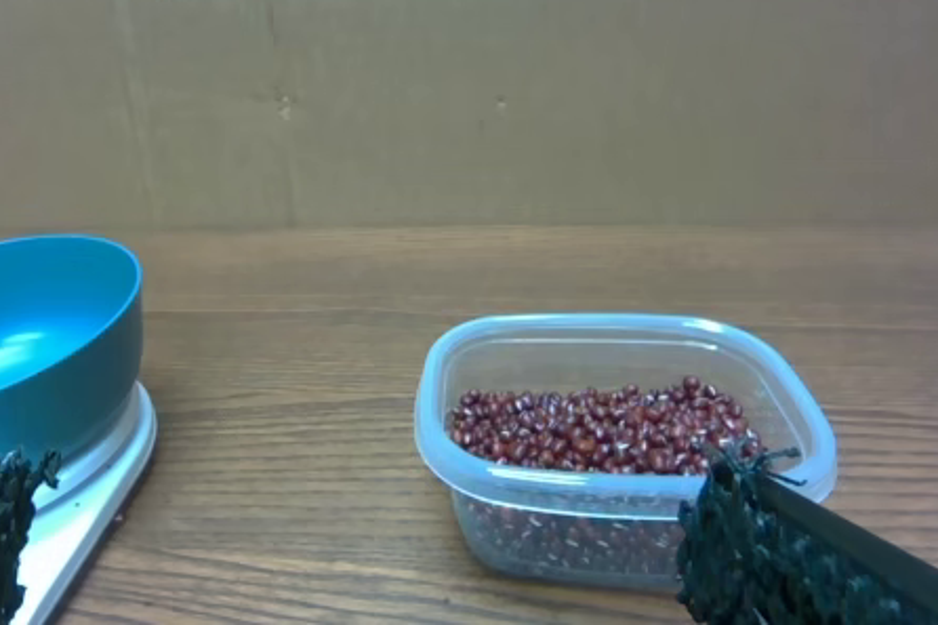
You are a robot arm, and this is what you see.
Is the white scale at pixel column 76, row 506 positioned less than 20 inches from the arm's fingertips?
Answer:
Yes.
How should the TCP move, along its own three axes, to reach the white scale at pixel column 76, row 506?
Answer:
5.5 inches left, 6.9 inches down, 6.6 inches forward.
